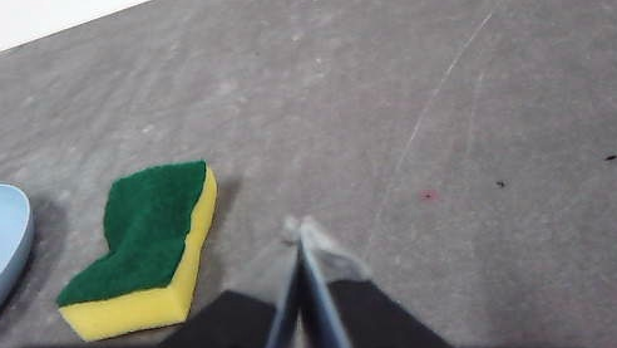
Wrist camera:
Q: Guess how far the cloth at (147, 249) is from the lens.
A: 291 millimeters.
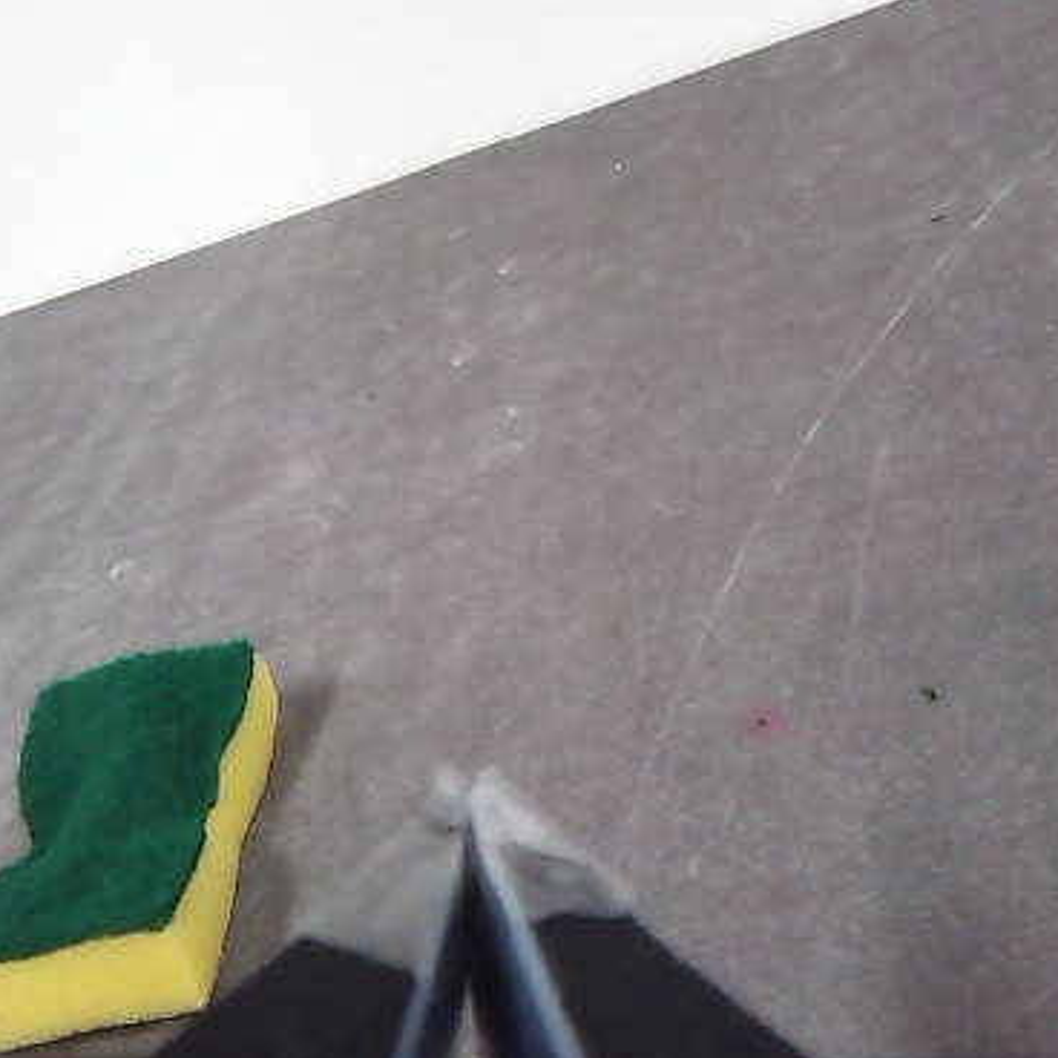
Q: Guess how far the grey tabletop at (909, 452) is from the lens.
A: 360 millimeters.
